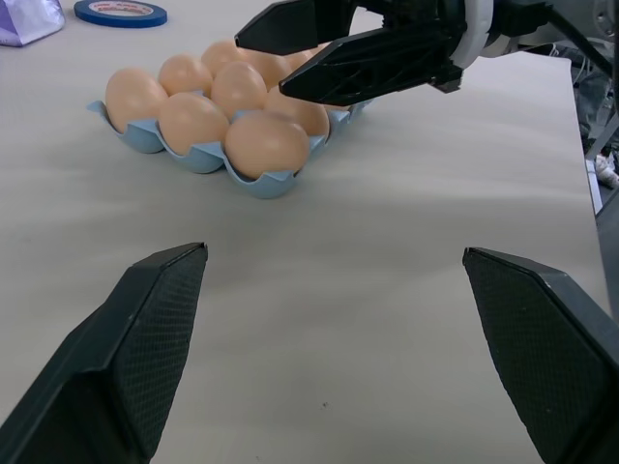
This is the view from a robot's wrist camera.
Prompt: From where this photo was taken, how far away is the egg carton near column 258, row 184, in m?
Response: 0.177 metres

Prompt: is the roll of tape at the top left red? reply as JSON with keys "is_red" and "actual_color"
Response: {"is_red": false, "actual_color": "blue"}

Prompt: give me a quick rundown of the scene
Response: A light-colored tabletop holds a light blue tray of brown eggs, with a second dark gripper reaching in above it from the right. A roll of tape and part of a shiny purple package sit at the top left. The camera's own dark gripper fingers frame the bottom corners, with nothing between them.

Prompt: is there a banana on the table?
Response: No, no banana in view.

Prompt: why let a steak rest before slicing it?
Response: Resting helps the meat hold on to its juices when you cut it.

